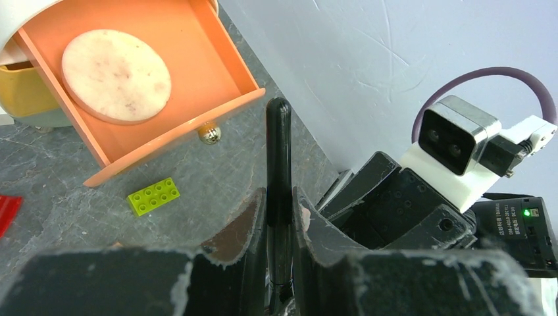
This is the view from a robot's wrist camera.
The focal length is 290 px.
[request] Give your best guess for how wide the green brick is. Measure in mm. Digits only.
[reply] 31
